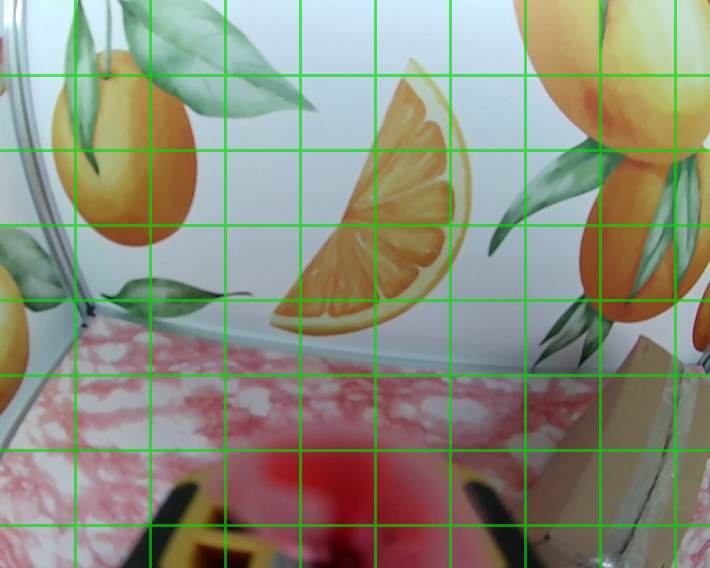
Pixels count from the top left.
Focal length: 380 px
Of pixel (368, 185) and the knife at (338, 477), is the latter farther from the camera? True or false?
False
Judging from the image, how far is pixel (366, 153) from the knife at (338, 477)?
12.6 inches
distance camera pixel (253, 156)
14.5 inches
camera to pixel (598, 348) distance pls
16.4 inches
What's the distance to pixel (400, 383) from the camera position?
17.2 inches
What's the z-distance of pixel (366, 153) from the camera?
13.6 inches
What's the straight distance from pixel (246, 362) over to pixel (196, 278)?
5.3 inches
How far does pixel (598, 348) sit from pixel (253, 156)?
20.7 inches
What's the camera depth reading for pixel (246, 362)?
18.5 inches
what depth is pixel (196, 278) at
19.1 inches
